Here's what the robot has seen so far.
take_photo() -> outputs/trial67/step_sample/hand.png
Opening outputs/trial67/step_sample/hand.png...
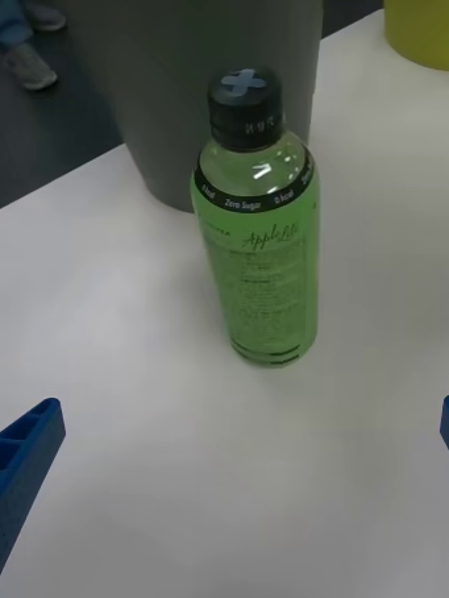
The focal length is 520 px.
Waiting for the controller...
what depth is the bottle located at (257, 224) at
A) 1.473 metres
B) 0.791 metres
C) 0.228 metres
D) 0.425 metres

C) 0.228 metres

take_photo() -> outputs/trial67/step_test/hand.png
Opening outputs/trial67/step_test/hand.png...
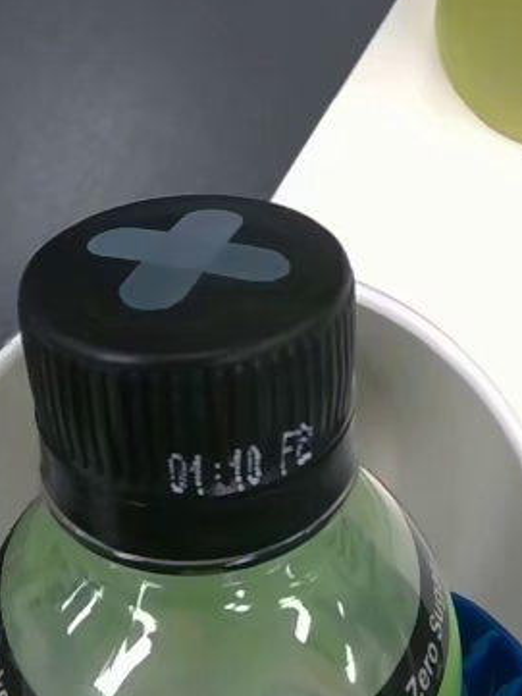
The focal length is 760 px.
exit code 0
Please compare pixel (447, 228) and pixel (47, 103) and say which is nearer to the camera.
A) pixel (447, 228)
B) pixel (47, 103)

A) pixel (447, 228)

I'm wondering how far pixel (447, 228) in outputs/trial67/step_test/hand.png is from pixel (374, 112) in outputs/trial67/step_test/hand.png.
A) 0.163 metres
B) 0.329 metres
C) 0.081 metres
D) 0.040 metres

C) 0.081 metres

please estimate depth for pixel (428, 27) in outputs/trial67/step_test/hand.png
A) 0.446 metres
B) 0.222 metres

A) 0.446 metres

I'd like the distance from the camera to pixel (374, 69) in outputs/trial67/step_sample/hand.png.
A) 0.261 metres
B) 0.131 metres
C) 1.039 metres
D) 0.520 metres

D) 0.520 metres

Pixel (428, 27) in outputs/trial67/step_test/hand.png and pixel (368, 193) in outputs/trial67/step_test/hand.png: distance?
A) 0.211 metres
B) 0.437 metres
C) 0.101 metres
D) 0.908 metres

C) 0.101 metres

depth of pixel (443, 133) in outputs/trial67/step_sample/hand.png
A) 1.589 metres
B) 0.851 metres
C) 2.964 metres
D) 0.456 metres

D) 0.456 metres

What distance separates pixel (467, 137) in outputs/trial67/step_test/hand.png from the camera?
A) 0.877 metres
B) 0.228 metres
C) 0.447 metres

C) 0.447 metres

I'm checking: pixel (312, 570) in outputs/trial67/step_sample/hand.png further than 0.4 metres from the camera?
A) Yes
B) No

B) No

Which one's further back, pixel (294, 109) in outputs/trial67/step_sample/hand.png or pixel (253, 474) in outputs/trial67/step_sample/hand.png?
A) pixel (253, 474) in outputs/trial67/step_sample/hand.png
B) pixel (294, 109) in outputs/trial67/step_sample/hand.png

B) pixel (294, 109) in outputs/trial67/step_sample/hand.png

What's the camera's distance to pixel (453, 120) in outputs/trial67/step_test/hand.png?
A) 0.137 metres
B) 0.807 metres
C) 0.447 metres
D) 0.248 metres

C) 0.447 metres

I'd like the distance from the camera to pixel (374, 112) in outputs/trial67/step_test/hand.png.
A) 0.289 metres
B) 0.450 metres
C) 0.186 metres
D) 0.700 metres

B) 0.450 metres

